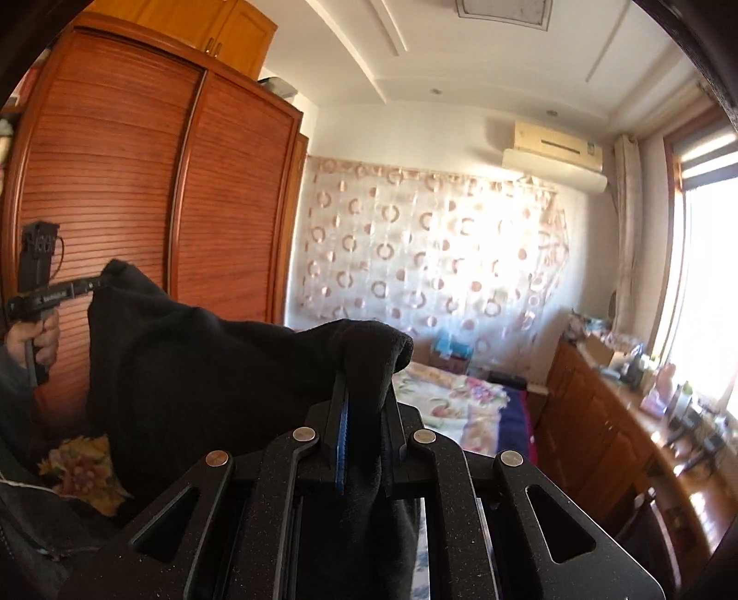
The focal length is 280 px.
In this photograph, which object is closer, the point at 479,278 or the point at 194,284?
the point at 194,284

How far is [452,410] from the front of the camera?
1224 mm

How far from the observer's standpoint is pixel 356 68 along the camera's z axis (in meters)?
1.57

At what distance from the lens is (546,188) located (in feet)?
5.69

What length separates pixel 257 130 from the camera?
1.13m

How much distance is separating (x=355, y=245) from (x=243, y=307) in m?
1.23

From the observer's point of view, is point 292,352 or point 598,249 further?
point 598,249

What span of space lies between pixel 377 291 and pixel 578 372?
1.70 meters

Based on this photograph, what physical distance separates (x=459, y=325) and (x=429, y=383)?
34.94 inches

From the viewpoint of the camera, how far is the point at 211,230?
1.09 metres

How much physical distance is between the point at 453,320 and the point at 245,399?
87.11 inches

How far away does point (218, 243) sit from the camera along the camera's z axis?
1151 millimetres

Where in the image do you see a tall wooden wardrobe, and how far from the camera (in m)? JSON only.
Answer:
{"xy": [152, 194], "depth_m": 0.780}

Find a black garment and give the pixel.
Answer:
(194, 383)

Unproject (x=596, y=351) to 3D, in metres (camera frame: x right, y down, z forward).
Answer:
(1.477, 0.284, 1.313)

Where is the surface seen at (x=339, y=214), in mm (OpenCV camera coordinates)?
(-190, -787, 2366)

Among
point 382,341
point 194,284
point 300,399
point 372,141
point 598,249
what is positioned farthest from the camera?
point 372,141

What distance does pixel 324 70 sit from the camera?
1.65m

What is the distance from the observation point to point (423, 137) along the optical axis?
2.03 m
